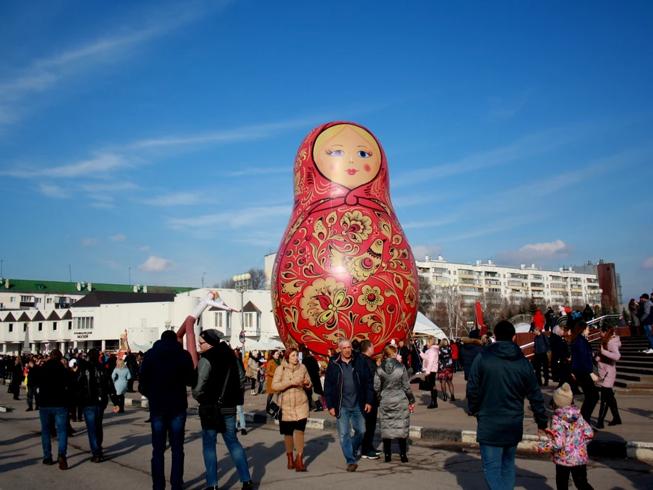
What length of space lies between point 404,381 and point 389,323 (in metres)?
8.02

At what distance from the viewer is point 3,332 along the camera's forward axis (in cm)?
7176

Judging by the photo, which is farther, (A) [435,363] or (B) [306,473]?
(A) [435,363]

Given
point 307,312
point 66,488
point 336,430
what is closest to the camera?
point 66,488

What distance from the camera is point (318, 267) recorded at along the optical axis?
15.9 meters

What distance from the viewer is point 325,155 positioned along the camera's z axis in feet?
56.8

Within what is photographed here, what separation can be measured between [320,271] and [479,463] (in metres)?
8.56

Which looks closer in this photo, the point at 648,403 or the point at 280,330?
the point at 648,403

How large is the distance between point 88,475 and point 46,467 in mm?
968

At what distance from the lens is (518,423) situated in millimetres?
5317

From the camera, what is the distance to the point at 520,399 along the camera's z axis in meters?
5.35

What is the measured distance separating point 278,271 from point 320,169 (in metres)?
3.13

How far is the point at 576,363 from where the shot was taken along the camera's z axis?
9081mm

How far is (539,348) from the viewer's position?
15.0m

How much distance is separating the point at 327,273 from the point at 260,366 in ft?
26.2

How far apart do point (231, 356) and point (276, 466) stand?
1.99m

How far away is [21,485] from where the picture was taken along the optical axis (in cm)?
713

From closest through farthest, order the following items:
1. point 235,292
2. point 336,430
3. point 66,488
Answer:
point 66,488 → point 336,430 → point 235,292

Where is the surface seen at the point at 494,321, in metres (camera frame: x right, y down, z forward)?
(20.90, 9.48, 76.25)

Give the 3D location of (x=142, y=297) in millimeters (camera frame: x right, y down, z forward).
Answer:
(-22086, 6293, 73248)

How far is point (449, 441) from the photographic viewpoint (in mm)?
9678

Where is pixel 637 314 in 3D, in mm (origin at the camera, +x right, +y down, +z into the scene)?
(9927, 2220, 19529)

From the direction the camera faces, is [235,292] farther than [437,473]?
Yes
